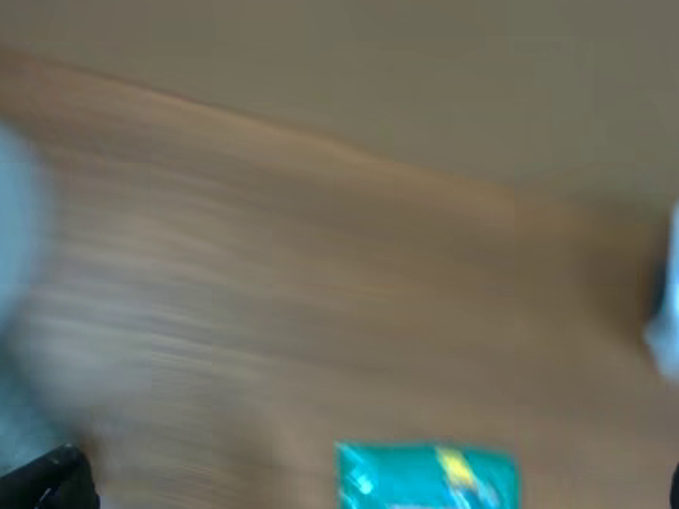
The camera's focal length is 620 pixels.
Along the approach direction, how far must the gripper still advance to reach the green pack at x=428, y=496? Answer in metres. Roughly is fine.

0.26

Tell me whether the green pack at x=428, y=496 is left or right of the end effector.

right

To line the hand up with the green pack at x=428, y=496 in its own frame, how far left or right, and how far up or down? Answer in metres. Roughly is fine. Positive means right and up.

[0.03, -0.29]

